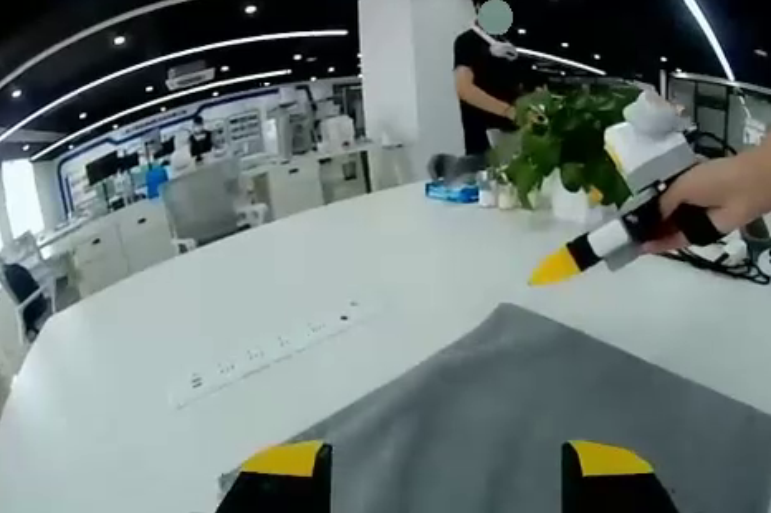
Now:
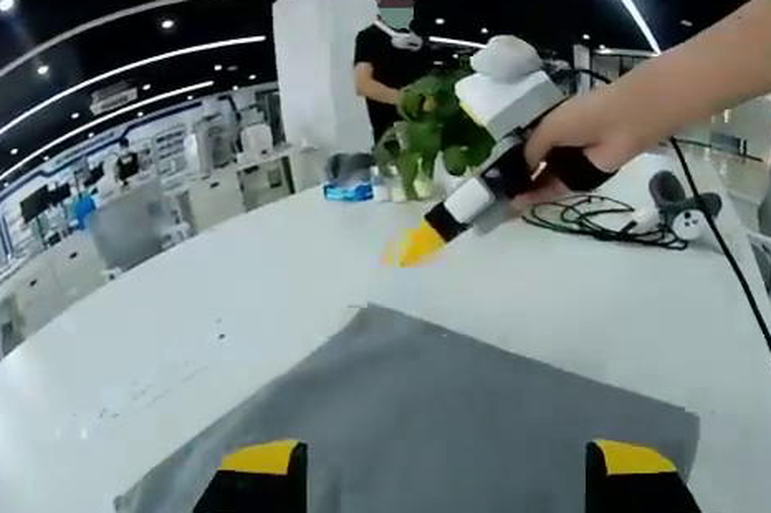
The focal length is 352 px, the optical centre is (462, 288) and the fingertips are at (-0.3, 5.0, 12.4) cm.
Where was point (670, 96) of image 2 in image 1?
out of view
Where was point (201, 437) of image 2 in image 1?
[334, 420]
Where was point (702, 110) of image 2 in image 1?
out of view
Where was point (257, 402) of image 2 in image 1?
[405, 387]
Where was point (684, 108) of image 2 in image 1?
out of view
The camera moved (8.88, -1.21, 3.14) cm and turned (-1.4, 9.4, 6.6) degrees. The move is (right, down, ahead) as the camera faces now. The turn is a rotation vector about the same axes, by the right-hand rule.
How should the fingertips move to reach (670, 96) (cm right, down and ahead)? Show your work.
Same point in image 1: out of view, so can't triangulate
Depth by eye ≈ 17.3 cm
Right of the camera ≈ 13.6 cm
Down from the camera ≈ -12.5 cm
Offset = (right, down, depth) - fingertips = (13.6, -12.5, 17.3) - (-0.3, 5.0, 12.4) = (13.9, -17.5, 4.9) cm
If I closed now, would that point be between the fingertips? no
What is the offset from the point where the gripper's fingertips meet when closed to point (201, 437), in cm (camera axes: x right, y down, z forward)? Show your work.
Same point in image 1: (334, 420)
Lens distortion: too large to triangulate
Depth by eye ≈ 22.4 cm
Right of the camera ≈ -22.9 cm
Down from the camera ≈ 13.1 cm
Offset = (right, down, depth) - fingertips = (-22.9, 13.1, 22.4) - (-0.3, 5.0, 12.4) = (-22.6, 8.1, 10.0) cm
If I closed now, would that point be between the fingertips? no
